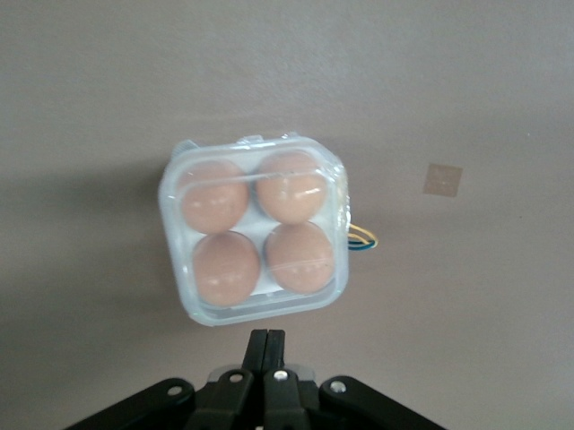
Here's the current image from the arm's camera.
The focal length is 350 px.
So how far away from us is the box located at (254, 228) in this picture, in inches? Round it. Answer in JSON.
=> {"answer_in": 8}
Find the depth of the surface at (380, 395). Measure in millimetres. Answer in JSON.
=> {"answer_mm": 106}
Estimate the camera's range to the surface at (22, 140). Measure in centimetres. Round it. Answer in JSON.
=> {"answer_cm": 21}
